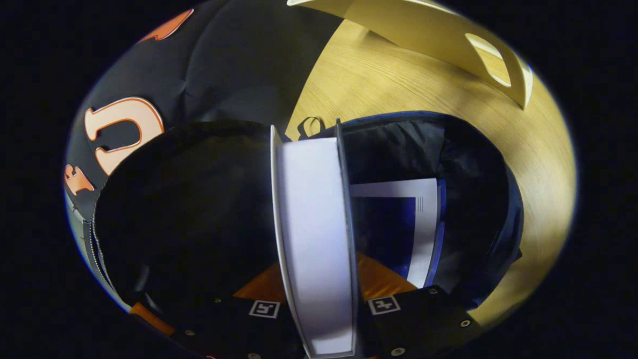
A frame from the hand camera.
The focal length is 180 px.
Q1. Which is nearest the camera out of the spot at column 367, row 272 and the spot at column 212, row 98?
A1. the spot at column 367, row 272

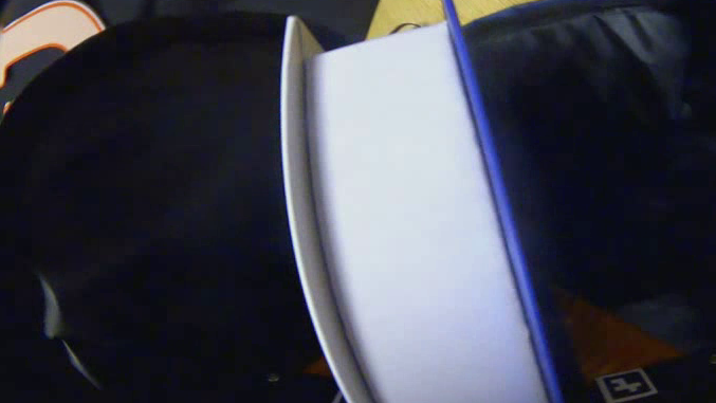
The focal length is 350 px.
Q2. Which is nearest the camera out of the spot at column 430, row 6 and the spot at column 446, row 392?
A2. the spot at column 446, row 392

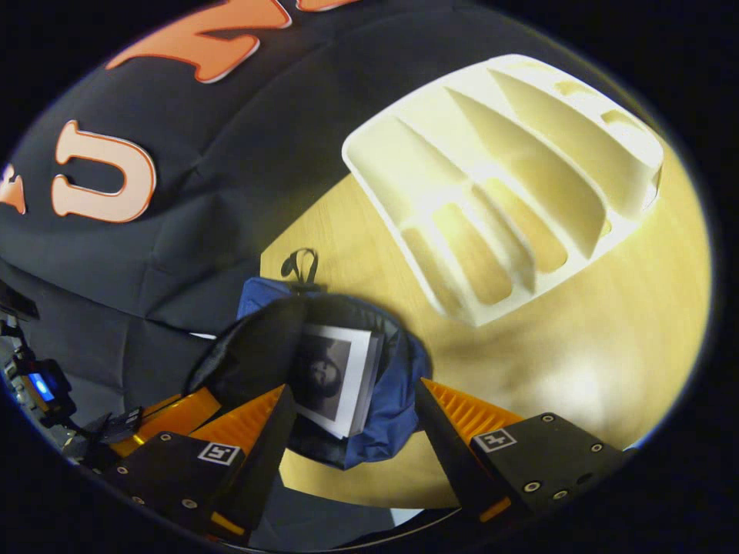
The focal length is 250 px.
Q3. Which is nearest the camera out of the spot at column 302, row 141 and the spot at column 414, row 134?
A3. the spot at column 414, row 134

